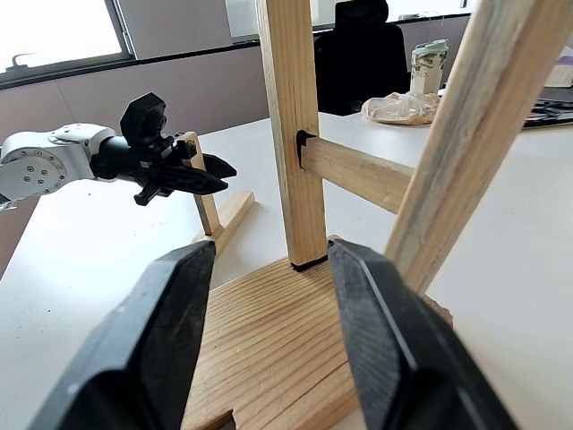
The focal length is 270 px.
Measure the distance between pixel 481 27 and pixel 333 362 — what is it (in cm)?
17.8

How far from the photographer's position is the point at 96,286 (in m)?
0.310

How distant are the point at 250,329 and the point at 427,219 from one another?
14.4 centimetres

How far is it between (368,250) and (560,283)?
26.2cm

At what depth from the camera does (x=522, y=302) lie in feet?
0.731

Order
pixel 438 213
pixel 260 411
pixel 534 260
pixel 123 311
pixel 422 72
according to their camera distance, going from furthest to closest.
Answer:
1. pixel 422 72
2. pixel 534 260
3. pixel 260 411
4. pixel 438 213
5. pixel 123 311

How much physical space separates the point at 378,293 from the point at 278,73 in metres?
0.173

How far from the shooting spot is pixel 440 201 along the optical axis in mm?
119

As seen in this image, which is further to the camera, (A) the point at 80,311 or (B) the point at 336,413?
(A) the point at 80,311

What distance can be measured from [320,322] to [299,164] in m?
0.123

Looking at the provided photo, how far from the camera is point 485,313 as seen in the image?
0.220m

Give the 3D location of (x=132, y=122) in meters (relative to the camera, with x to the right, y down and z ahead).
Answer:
(-0.145, -0.105, 0.266)

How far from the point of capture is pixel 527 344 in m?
0.194

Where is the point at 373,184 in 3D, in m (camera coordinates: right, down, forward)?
(0.056, -0.027, 0.165)

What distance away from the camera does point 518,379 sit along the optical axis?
177 mm

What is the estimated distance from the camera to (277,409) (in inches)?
6.25

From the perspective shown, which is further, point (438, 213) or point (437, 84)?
point (437, 84)

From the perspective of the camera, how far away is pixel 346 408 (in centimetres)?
16.9

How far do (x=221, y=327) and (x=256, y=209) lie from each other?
8.84 inches

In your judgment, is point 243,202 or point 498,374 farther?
point 243,202

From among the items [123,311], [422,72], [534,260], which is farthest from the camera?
[422,72]

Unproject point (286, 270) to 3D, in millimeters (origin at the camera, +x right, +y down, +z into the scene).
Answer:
(5, 38, 252)

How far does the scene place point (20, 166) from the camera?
28.1cm
